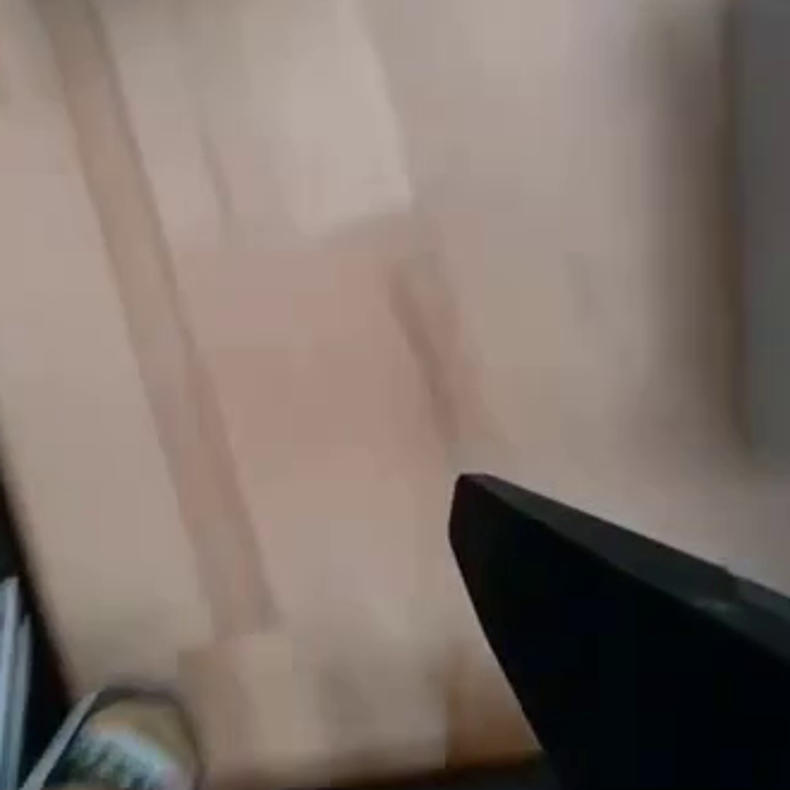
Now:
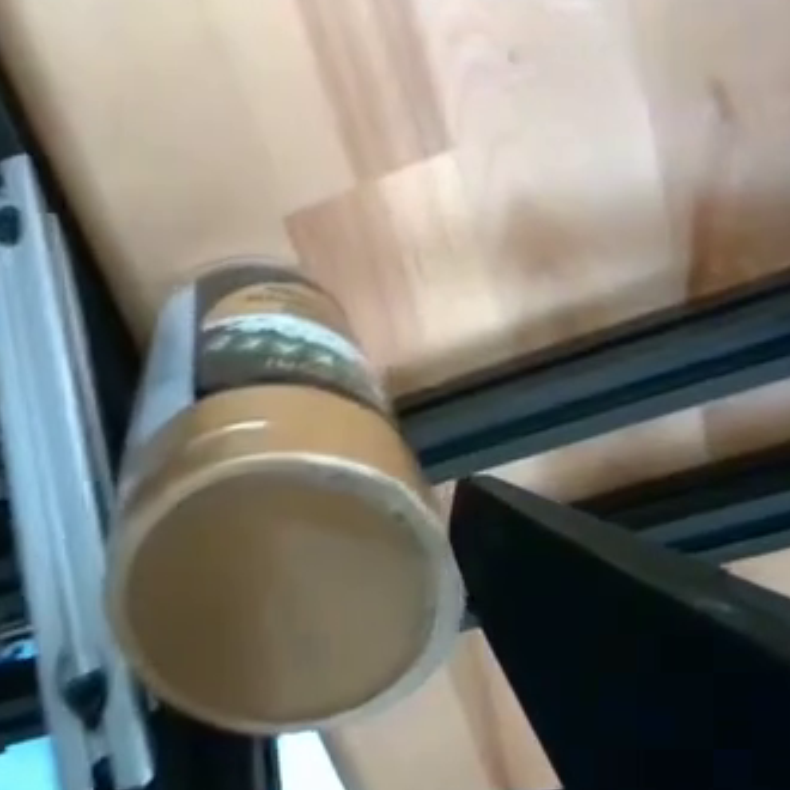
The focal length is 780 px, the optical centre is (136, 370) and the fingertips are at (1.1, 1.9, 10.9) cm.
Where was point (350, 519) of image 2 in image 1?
out of view
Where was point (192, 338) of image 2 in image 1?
[71, 737]
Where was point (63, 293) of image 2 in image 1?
[14, 685]
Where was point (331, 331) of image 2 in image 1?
[169, 760]
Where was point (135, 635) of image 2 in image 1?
out of view
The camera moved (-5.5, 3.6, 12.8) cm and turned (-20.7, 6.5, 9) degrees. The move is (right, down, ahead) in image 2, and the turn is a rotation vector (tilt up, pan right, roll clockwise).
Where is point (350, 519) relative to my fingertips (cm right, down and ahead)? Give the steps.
Match in image 1: out of view, so can't triangulate
Depth ≈ 12.5 cm
Right of the camera = (x − centre x) × depth / focal length = (350 − 136) × 12.5 / 780 = 3.4 cm
Down from the camera = (y − centre y) × depth / focal length = (519 − 370) × 12.5 / 780 = 2.4 cm
Offset = (right, down, depth) − fingertips = (3.4, 2.4, 12.5) − (1.1, 1.9, 10.9) = (2.3, 0.5, 1.6) cm
Between the fingers? maybe
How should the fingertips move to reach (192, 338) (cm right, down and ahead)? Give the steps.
Match in image 1: (71, 737)
Lens distortion: small
With the camera's turn undone = (71, 737) rotated by (20.7, -6.5, -9) degrees = (23, 446)
Parallax in x = 23 − 192 = -169 px
Pixels from centre = 23 − 136 = -113 px
Depth = (focal length × move right − pixels from centre × move ahead) / parallax = (780 × (-5.5) − (-113) × 12.8) / (-169) = (-4290 − (-1446.4)) / (-169) = -2843.6 / (-169) = 16.8 cm
Right of the camera = (x − centre x) × depth / focal length = (192 − 136) × 16.8 / 780 = 1.2 cm
Down from the camera = (y − centre y) × depth / focal length = (338 − 370) × 16.8 / 780 = -0.7 cm
Offset = (right, down, depth) − fingertips = (1.2, -0.7, 16.8) − (1.1, 1.9, 10.9) = (0.1, -2.6, 5.9) cm
Between the fingers? no
